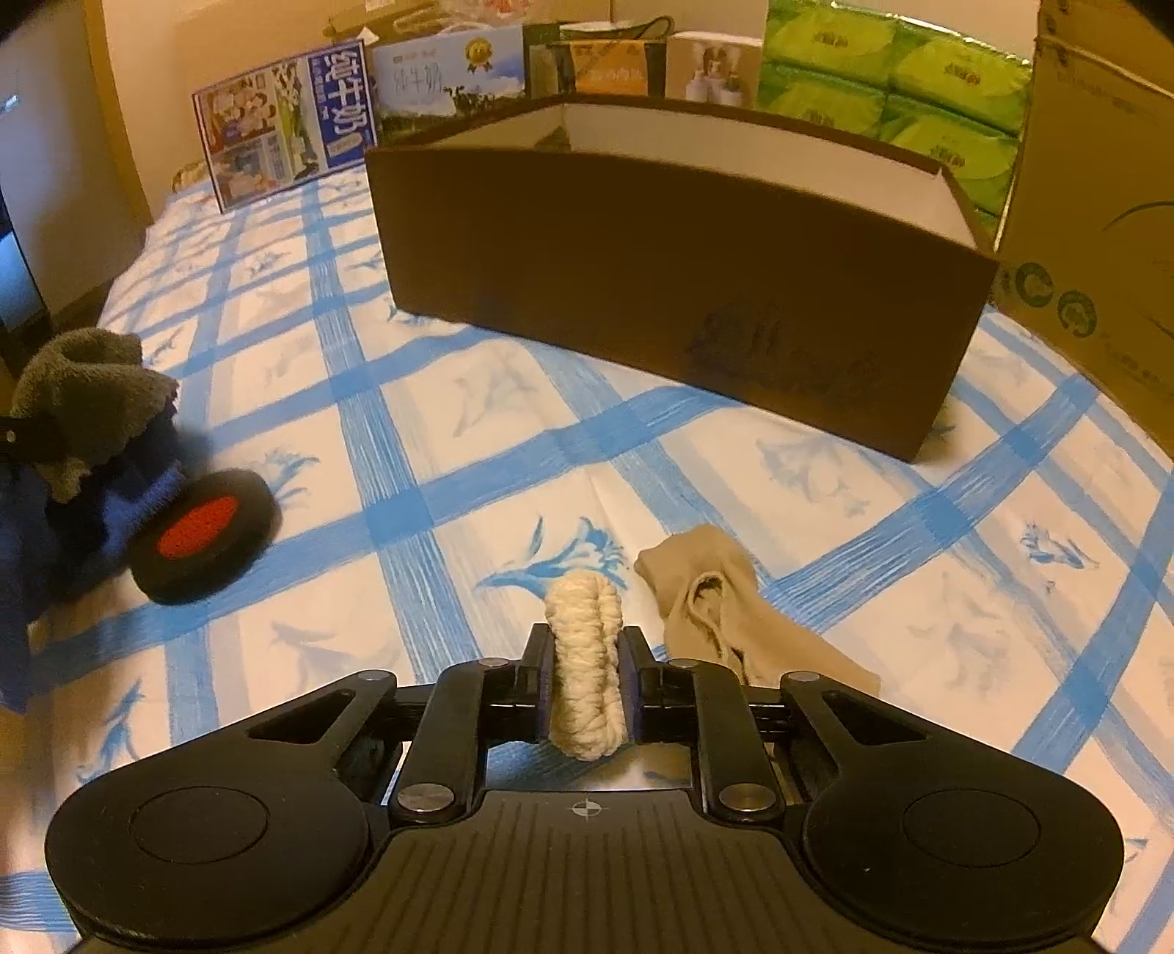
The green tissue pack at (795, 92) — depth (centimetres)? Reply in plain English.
Estimated at 39.3 cm.
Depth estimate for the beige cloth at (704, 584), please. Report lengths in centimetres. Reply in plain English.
Its depth is about 19.2 cm.
